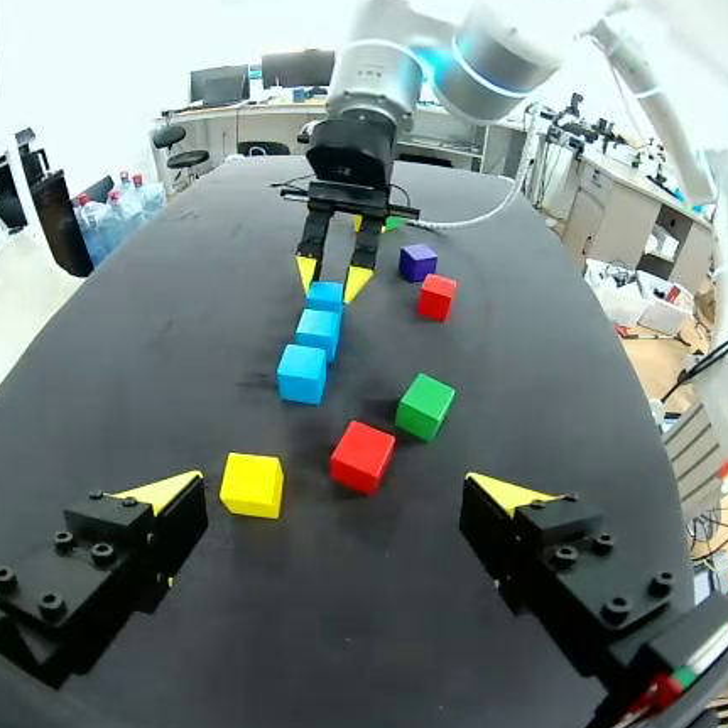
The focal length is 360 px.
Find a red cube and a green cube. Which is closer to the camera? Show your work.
Red cube: at (362, 455), depth ≈ 20.4 cm
Green cube: at (426, 401), depth ≈ 23.2 cm
Depths: 20.4 < 23.2
Closer: red cube
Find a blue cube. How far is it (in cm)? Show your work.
Position in the image: (303, 367)
Edges: (298, 401), (305, 347)
Apparent span = √((305 - 298)² + (401 - 347)²) = 54 px
True span ≈ 4.0 cm
Depth = focal length × true span / apparent span = 360 × 4.0 / 54 = 26.7 cm
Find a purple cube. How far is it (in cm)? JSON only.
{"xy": [414, 257], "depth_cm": 36.3}
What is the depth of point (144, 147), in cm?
228.2
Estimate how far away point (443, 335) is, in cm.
32.1
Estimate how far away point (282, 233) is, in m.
0.462
